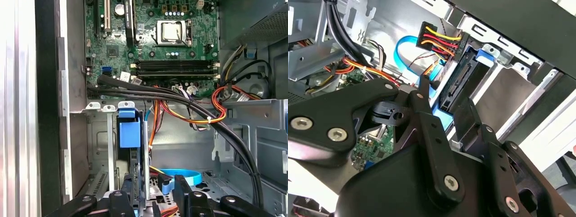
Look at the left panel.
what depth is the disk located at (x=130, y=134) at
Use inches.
I'd estimate 7.3 inches.
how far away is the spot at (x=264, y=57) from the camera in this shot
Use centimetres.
Somewhere near 34.8 centimetres.
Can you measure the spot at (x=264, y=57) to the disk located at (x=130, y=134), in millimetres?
It comes to 328 millimetres.
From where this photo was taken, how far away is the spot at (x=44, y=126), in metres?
Somewhere near 0.164 metres.
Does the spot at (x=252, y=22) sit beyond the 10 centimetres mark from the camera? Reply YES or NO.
YES.
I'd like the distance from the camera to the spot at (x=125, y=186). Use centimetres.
About 12.7 centimetres.
